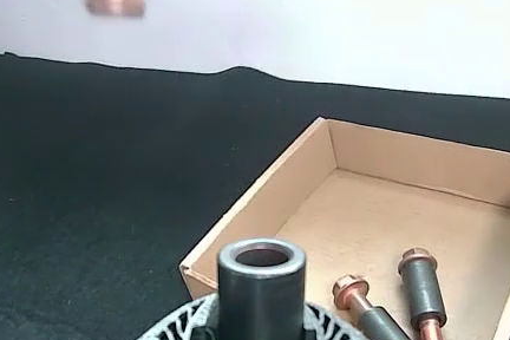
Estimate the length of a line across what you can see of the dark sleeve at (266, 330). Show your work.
Physical span: about 1.9 cm
Opposite edges: (217, 330), (304, 331)
Span in pixels = sqrt((304 - 217)^2 + (331 - 330)^2) = 87 px
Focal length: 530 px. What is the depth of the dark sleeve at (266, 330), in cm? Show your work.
Distance = focal length * physical span / span in pixels = 530 * 1.9 / 87 = 11.6 cm
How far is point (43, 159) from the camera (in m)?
0.460
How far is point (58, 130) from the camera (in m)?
0.496
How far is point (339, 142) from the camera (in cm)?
36.1
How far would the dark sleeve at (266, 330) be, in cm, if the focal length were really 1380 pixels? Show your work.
Distance = focal length * physical span / span in pixels = 1380 * 1.9 / 87 = 30.1 cm
